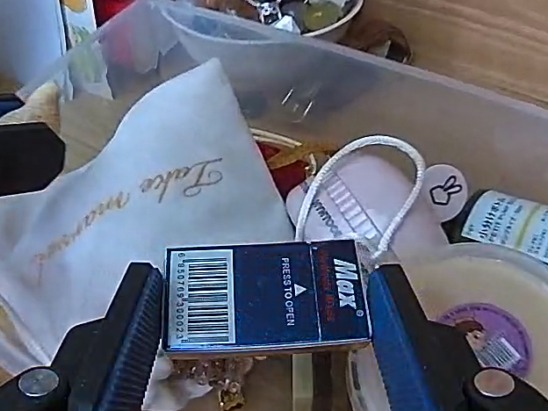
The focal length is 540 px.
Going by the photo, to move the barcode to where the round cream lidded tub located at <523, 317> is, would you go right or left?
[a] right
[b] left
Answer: [a]
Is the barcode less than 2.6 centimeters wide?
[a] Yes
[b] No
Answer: [a]
